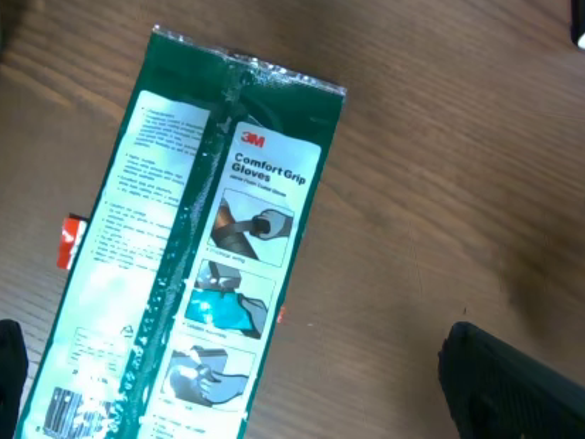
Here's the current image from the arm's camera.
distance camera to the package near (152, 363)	28.5 cm
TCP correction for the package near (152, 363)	4.8 cm to the left, 15.2 cm down
